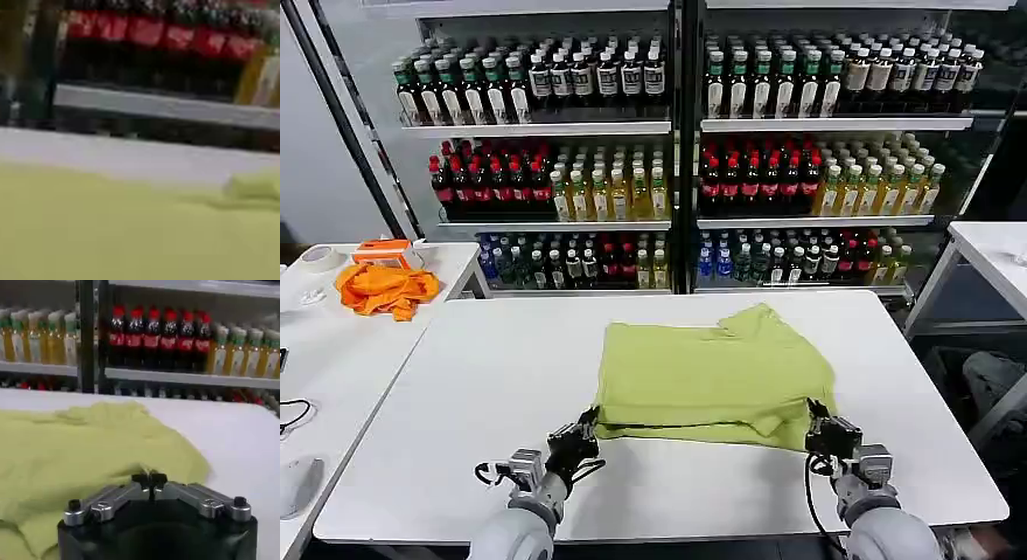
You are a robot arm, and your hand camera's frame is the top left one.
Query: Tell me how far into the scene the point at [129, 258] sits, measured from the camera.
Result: around 14.8 inches
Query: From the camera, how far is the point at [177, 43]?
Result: around 47.5 inches
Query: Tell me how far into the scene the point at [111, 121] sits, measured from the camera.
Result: around 54.9 inches
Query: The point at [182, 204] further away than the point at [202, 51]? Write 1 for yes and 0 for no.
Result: 0
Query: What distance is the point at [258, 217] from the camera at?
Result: around 20.0 inches
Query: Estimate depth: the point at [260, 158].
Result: around 27.3 inches
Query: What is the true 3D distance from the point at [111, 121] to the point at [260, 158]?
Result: around 28.9 inches
